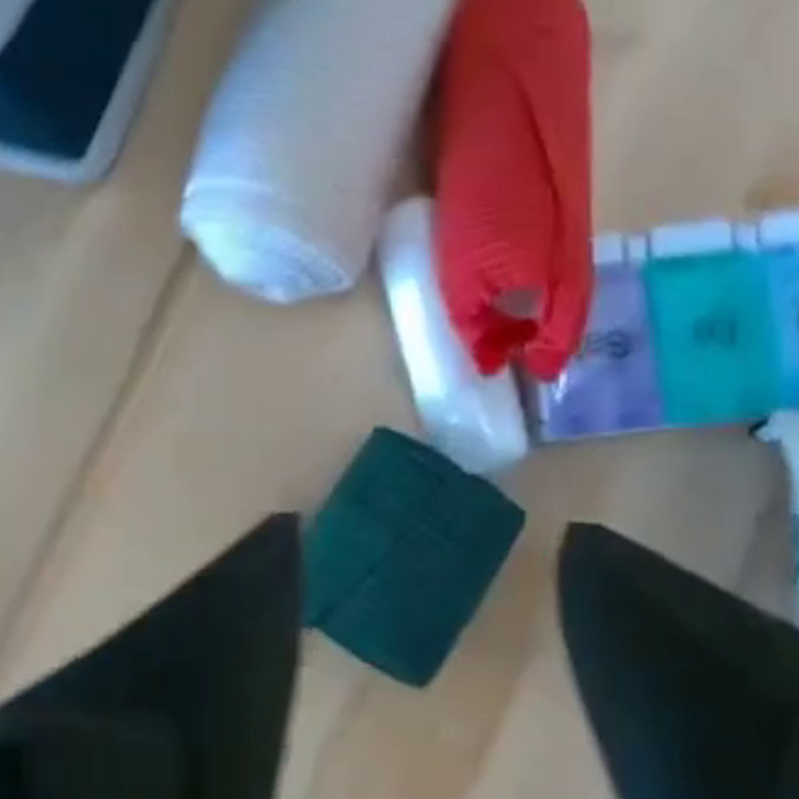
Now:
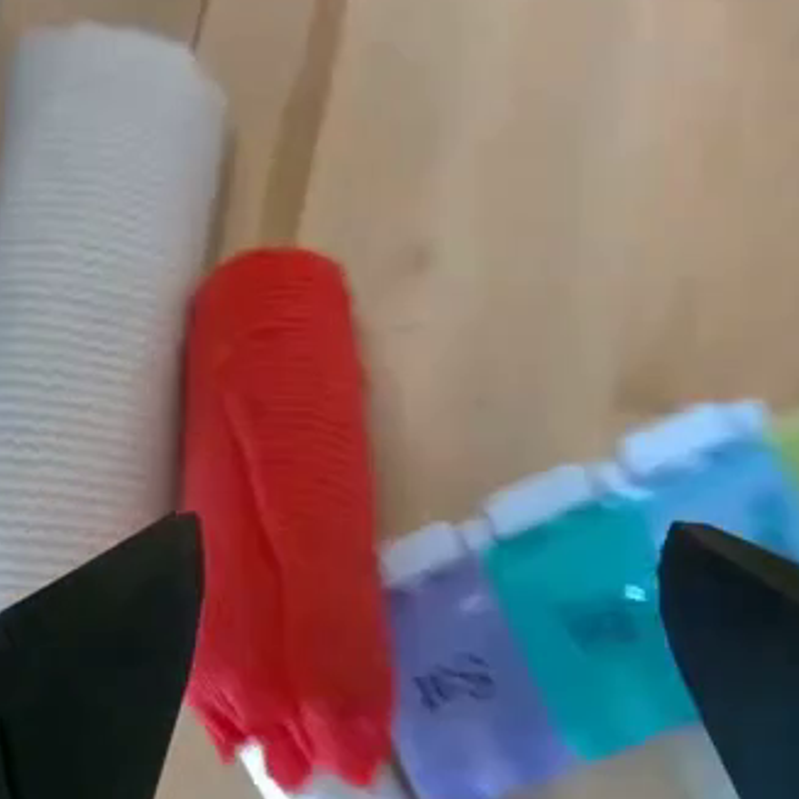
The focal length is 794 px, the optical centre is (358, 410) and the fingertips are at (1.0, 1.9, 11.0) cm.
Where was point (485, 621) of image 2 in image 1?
[632, 309]
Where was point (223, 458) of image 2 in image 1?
[506, 107]
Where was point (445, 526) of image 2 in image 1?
[619, 237]
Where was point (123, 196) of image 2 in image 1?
out of view
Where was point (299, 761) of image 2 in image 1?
[499, 351]
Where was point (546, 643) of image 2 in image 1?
[673, 334]
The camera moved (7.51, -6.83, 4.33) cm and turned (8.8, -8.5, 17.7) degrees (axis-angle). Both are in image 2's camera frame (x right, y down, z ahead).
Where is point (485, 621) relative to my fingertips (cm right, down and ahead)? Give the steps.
Same point in image 1: (632, 309)
Lens distortion: small
With the camera's turn undone = (632, 309) rotated by (-8.8, 8.5, -17.7) degrees = (737, 327)
Disparity in y = 327 - 621 = -294 px
Pixels from centre = 327 - 410 = -83 px
Depth = (focal length * move down - pixels from centre * move ahead) / disparity = (794 * (-6.83) - (-83) * 4.33) / (-294) = (-5423.02 - (-359.39)) / (-294) = -5063.63 / (-294) = 17.2 cm
Right of the camera = (x - centre x) * depth / focal length = (485 - 358) * 17.2 / 794 = 2.8 cm
Down from the camera = (y - centre y) * depth / focal length = (621 - 410) * 17.2 / 794 = 4.6 cm
From the fingertips = (right, down, depth) - fingertips = (2.8, 4.6, 17.2) - (1.0, 1.9, 11.0) = (1.8, 2.7, 6.2) cm
If I closed now, would that point be between the fingertips? no
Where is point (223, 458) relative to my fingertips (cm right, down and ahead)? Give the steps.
Same point in image 1: (506, 107)
Lens distortion: small
With the camera's turn undone = (506, 107) rotated by (-8.8, 8.5, -17.7) degrees = (539, 184)
Disparity in x = 539 - 223 = 316 px
Pixels from centre = 539 - 358 = 181 px
Depth = (focal length * move right - pixels from centre * move ahead) / disparity = (794 * 7.51 - 181 * 4.33) / 316 = (5962.94 - 783.73) / 316 = 5179.21 / 316 = 16.4 cm
Right of the camera = (x - centre x) * depth / focal length = (223 - 358) * 16.4 / 794 = -2.8 cm
Down from the camera = (y - centre y) * depth / focal length = (458 - 410) * 16.4 / 794 = 1.0 cm
From the fingertips = (right, down, depth) - fingertips = (-2.8, 1.0, 16.4) - (1.0, 1.9, 11.0) = (-3.8, -0.9, 5.4) cm
If I closed now, would that point be between the fingertips? no
